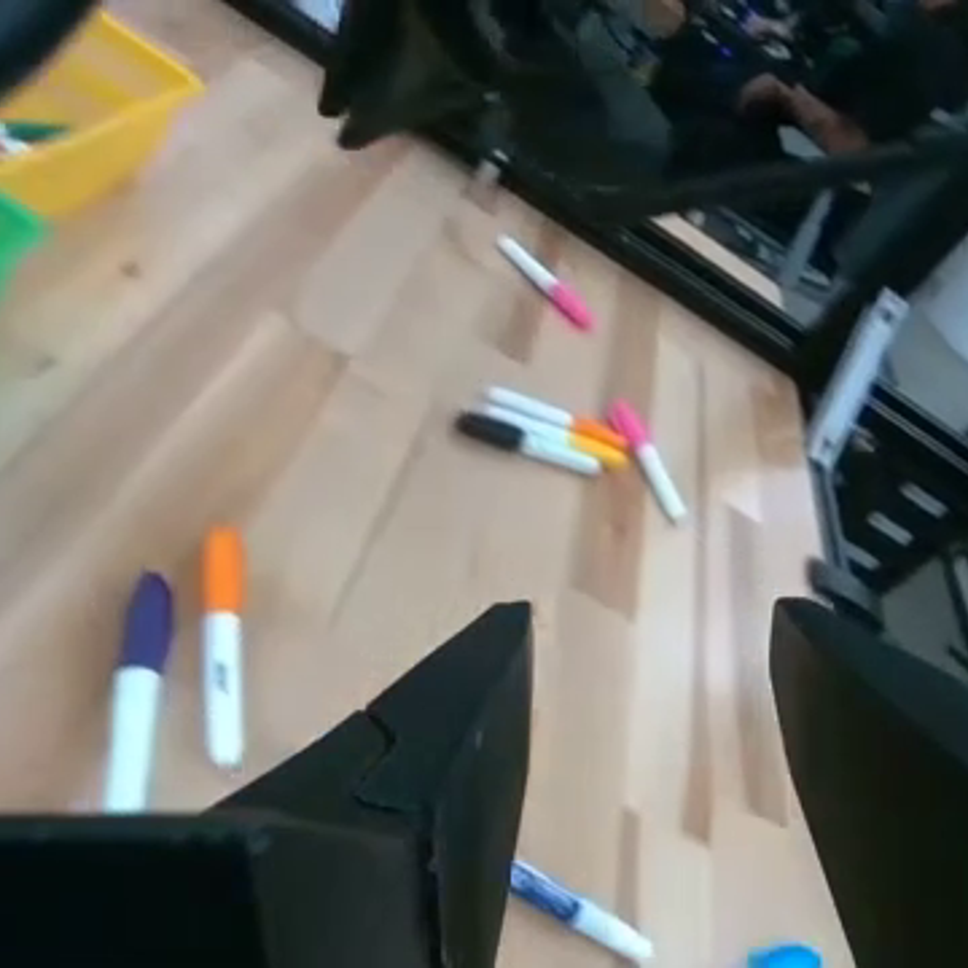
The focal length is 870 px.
left or right for the orange marker near (227, 560)
Left.

Should the end effector go left or right so it's aligned with the blue-capped marker near (149, 633)?
Left.

If the gripper moves 28 cm in the direction it points, is it still short of the blue-capped marker near (149, 633), or not?
No.

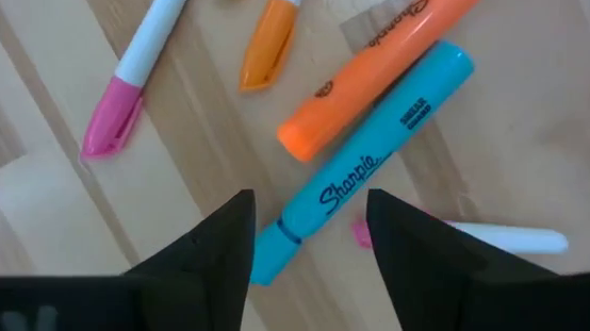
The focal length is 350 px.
left or right for the light-blue marker near (439, 73)
Right.

Should the end effector go left or right so it's aligned with the orange marker near (348, 93)?
Right.

If the gripper moves 5.3 cm in the direction it points, is it still short of the orange marker near (348, 93), or not?
No.

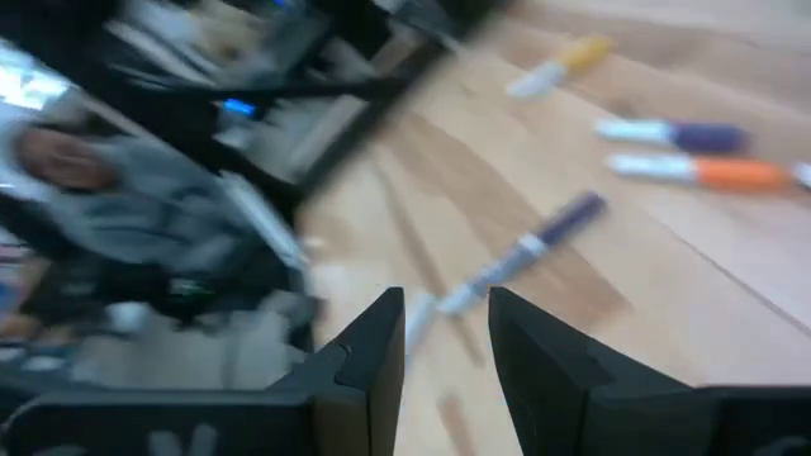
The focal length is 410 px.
left or right for the orange-capped marker pen near (744, 175)
Right.

If the gripper moves 25 cm in the direction it points, is it still short of the orange-capped marker pen near (744, 175), or not?
No.

